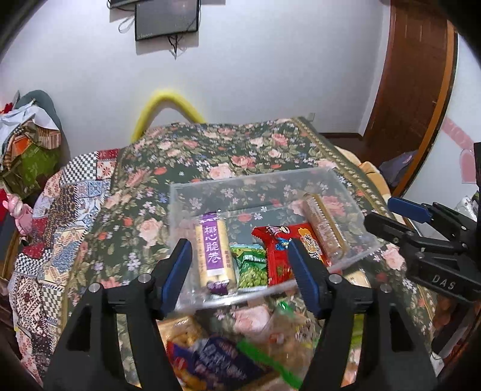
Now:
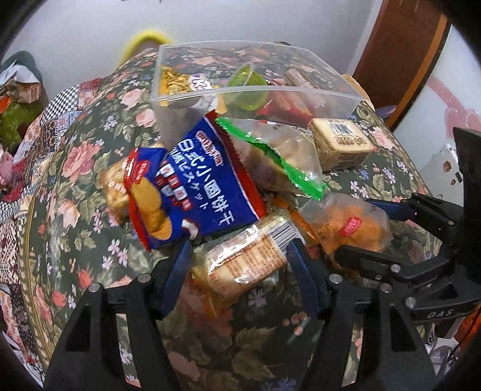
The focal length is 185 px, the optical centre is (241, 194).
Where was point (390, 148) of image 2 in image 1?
[399, 266]
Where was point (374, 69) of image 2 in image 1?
[388, 115]
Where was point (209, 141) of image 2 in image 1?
[228, 347]
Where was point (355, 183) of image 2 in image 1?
hidden
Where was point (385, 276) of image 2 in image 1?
on the gripper
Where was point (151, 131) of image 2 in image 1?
hidden
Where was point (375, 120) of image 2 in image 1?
hidden
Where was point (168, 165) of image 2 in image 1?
[201, 366]
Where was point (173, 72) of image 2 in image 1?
hidden
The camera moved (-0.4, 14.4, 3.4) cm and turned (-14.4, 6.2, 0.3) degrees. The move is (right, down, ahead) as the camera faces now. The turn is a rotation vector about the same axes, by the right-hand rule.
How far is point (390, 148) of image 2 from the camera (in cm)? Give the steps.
Match in image 1: (399, 266)
Lens distortion: too large to triangulate
Depth by eye ~ 23.5 cm
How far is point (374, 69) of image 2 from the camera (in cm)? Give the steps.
Match in image 1: (388, 115)
Lens distortion: too large to triangulate
Depth by eye ~ 124.5 cm
